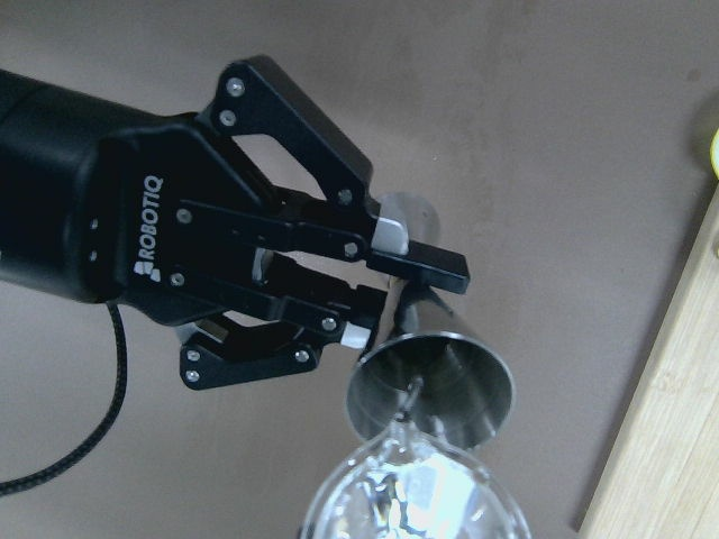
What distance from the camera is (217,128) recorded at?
17.1cm

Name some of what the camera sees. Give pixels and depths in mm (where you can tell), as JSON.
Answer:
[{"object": "jigger", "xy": [433, 381], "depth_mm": 170}, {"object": "glass", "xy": [409, 494]}]

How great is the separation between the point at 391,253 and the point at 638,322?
0.825 ft

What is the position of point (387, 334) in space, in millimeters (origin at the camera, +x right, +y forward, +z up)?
(7, 143, -18)

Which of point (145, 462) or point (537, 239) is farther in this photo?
point (145, 462)

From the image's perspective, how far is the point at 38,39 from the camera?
0.414 metres

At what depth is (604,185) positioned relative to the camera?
0.343 metres

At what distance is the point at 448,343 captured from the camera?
0.568 feet

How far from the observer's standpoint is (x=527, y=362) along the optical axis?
379 millimetres

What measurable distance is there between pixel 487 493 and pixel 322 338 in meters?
0.091

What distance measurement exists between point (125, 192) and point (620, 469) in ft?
1.186

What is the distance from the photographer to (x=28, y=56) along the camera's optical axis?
0.419 m

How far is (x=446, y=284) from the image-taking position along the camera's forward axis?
0.609ft

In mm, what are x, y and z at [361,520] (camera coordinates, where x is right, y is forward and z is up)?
(0, 132, -64)

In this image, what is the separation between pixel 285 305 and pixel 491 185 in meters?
0.216

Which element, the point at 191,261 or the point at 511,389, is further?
the point at 191,261

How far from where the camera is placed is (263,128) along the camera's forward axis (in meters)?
0.168

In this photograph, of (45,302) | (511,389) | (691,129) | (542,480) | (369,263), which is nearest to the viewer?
(511,389)
